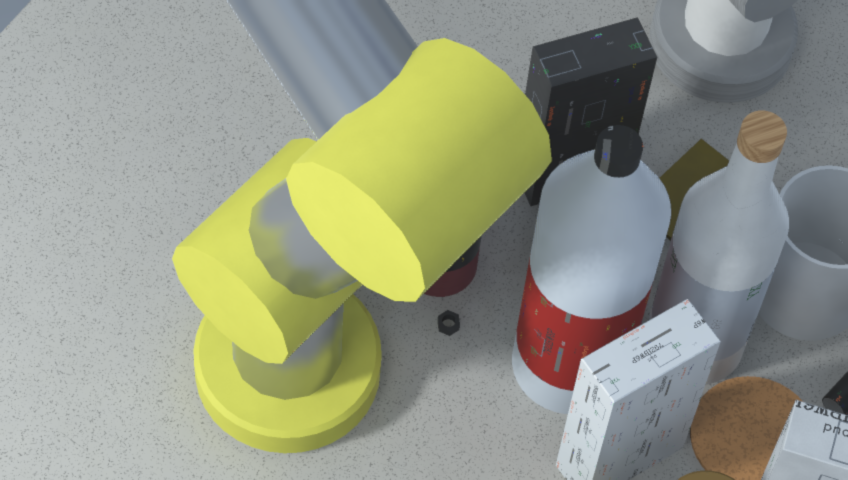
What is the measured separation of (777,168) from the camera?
1.831 m

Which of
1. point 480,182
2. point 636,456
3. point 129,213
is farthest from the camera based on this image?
point 129,213

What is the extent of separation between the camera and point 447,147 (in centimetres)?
128.8

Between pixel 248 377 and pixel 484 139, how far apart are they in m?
0.431

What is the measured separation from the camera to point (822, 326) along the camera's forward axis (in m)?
1.736

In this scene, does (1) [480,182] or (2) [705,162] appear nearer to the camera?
(1) [480,182]

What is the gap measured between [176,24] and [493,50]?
0.260 metres

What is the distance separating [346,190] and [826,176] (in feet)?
1.795

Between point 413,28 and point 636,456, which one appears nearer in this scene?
point 636,456

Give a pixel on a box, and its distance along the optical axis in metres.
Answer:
(588, 88), 1.674 metres

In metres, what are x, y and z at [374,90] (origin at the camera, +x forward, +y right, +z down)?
(1.320, -0.029, -0.086)

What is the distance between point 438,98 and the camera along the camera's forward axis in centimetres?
130.0

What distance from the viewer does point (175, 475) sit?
1.675m

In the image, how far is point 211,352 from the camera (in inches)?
66.43

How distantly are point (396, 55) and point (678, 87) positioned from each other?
1.876 feet

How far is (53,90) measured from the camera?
6.019 feet

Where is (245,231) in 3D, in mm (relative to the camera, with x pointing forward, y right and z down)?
(1507, -117, -6)

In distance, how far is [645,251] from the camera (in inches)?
59.72
